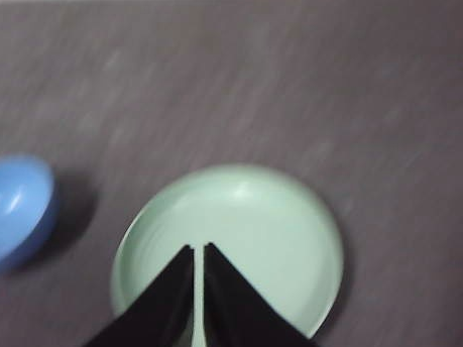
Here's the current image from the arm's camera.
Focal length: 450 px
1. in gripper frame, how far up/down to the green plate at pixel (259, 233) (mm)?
158 mm down
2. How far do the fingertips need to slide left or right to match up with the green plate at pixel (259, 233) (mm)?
59 mm right
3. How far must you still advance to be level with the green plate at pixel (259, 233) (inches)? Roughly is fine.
11 in
